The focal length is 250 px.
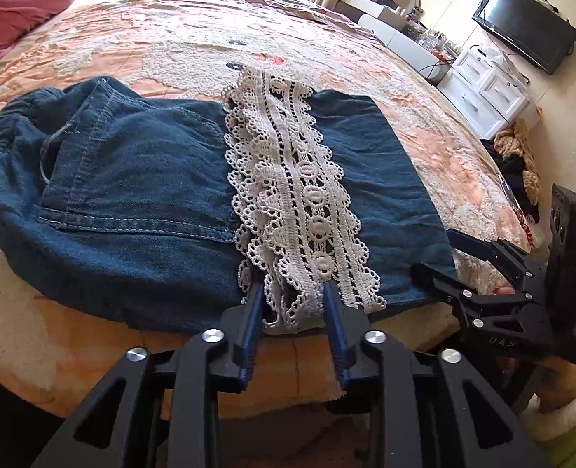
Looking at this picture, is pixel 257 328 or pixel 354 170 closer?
pixel 257 328

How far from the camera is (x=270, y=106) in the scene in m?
0.168

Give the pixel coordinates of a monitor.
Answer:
(528, 27)

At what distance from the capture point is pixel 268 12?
1.786 ft

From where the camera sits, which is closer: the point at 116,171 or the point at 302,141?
the point at 116,171

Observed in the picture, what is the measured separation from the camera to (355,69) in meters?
0.432

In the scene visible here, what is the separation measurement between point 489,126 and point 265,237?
1.532 metres

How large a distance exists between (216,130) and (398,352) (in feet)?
0.548

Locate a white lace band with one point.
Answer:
(297, 196)

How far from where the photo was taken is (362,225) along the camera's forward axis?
161 millimetres

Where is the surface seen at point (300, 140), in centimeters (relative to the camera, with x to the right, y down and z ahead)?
(0.8, -6.2, 16.0)

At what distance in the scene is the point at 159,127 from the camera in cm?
12.0

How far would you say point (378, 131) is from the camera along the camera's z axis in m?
0.232

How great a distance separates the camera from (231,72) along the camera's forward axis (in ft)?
0.831

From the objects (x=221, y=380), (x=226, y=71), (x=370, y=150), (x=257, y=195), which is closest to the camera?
(x=221, y=380)

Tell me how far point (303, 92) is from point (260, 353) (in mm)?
212

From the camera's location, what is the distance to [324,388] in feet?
0.491

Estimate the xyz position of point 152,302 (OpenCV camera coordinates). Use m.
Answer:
(-0.056, 0.028, 0.092)

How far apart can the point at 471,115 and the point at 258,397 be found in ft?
5.359
